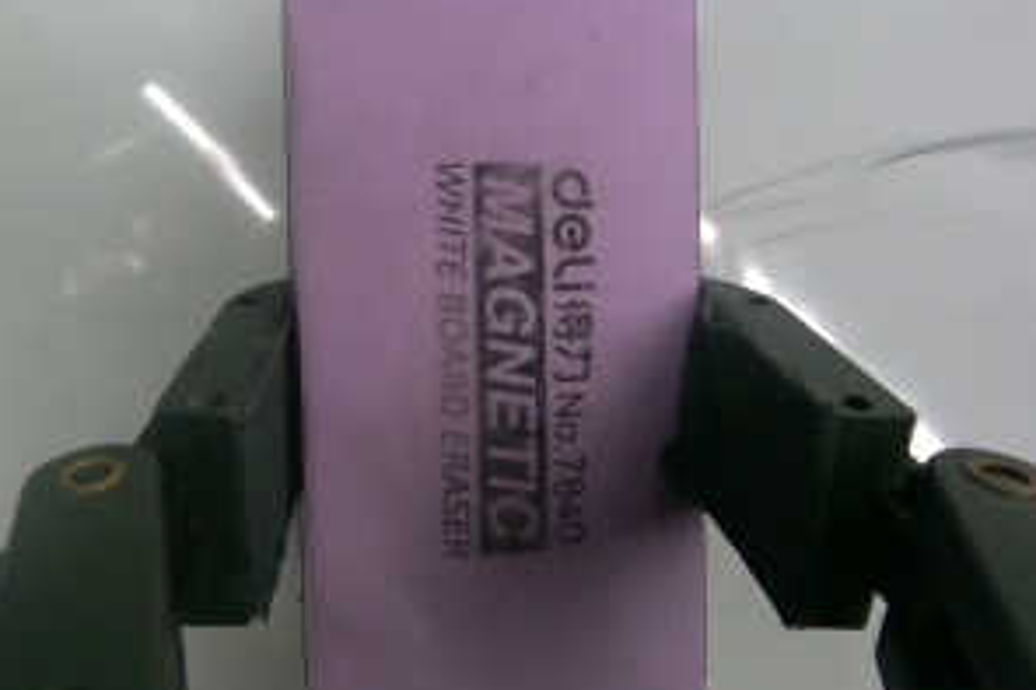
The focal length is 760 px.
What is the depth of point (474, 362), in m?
0.09
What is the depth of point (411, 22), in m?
0.09
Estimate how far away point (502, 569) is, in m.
0.09
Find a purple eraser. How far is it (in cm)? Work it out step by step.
Position in the image: (491, 5)
Opposite edges: (300, 301), (695, 294)
Apparent span = sqrt((695 - 300)^2 + (301 - 294)^2) = 395 px
Real span: about 4.7 cm
Distance = focal length * real span / apparent span = 760 * 4.7 / 395 = 9.0 cm
